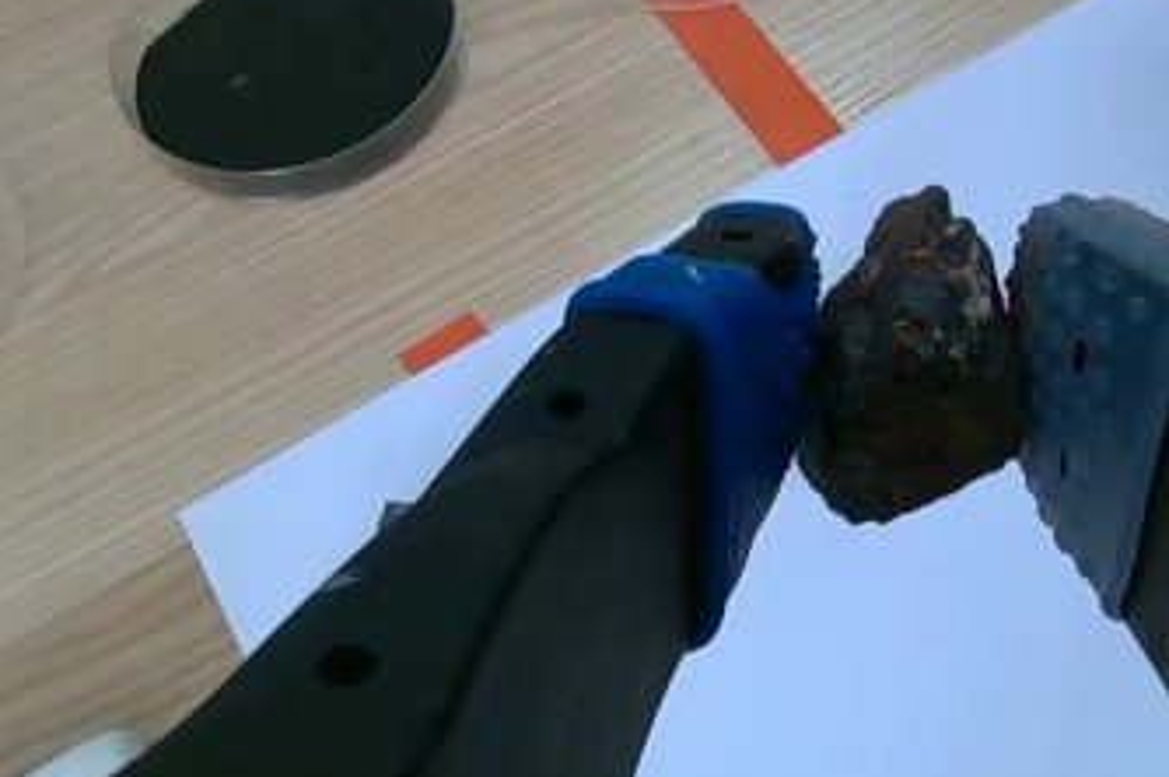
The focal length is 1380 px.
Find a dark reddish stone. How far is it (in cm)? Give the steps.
Location: (918, 355)
Edges: (911, 197), (911, 509)
Apparent size = 509 - 197 = 312 px
Physical size ≈ 3.2 cm
Depth = focal length * physical size / apparent size = 1380 * 3.2 / 312 = 14.2 cm
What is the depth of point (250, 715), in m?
0.07
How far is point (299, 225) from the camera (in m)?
0.34
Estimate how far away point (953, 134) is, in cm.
34.8
